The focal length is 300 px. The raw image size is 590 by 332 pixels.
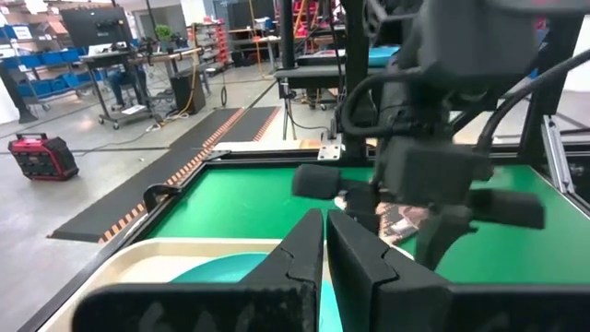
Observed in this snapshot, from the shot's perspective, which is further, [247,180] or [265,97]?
[265,97]

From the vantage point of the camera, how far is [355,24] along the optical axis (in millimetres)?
490

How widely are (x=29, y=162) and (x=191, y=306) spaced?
147.47 inches

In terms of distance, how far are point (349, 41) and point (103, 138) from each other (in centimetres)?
407.6

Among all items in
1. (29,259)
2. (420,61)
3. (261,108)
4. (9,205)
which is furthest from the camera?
(261,108)

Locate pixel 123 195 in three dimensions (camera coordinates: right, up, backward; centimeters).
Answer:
(-140.5, -21.7, -238.4)

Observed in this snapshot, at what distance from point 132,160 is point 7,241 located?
1.177 m

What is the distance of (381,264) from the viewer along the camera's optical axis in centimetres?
6.5

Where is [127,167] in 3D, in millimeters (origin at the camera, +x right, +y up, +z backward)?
(-1646, 15, -2869)

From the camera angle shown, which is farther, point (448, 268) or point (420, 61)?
point (448, 268)

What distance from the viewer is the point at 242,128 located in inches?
136.52

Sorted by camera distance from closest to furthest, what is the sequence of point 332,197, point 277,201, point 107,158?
point 332,197 → point 277,201 → point 107,158

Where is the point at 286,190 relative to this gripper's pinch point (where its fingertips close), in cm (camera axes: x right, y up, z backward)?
(-3.4, -2.6, -52.1)

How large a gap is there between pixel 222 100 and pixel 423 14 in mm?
4566

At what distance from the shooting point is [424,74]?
175mm

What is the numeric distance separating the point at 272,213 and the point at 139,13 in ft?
16.667

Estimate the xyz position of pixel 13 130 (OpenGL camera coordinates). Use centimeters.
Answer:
(-407.4, 55.1, -423.1)

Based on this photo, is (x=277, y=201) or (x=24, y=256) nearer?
(x=277, y=201)

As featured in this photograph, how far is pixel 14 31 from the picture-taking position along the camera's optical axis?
13.720ft

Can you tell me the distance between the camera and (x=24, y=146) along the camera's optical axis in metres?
2.712

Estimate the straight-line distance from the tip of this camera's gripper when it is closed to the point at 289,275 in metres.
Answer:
0.052

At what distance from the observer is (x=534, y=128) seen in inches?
23.41

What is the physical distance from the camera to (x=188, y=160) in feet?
9.335

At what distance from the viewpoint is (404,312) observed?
0.156 ft

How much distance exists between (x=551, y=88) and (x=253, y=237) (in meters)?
0.622

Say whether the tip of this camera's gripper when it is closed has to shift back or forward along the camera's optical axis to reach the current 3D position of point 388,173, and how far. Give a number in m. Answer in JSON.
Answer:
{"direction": "forward", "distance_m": 0.100}

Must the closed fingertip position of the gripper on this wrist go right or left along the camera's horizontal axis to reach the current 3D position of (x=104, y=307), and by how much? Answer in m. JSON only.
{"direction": "left", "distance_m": 0.032}
